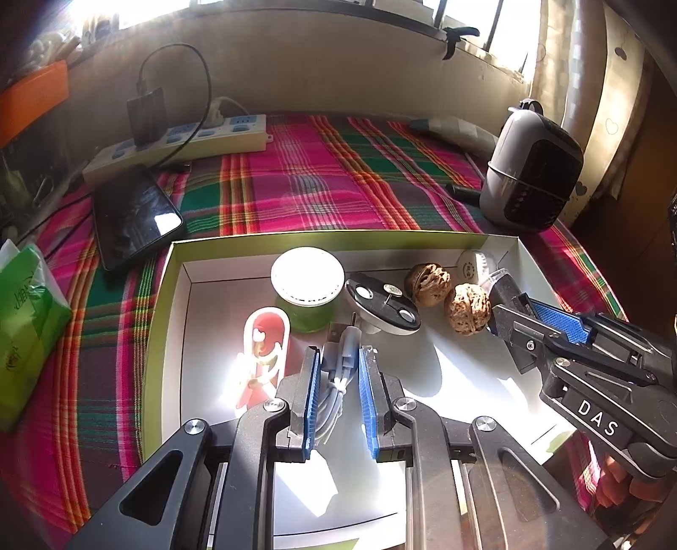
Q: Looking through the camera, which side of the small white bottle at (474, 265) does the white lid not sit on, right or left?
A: right
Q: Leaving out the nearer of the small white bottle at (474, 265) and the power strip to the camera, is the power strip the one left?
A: yes
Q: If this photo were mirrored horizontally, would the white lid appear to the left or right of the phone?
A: left
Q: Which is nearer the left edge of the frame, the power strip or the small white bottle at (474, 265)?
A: the power strip
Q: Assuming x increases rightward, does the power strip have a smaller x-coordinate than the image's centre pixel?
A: yes
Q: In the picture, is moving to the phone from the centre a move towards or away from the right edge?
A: away from
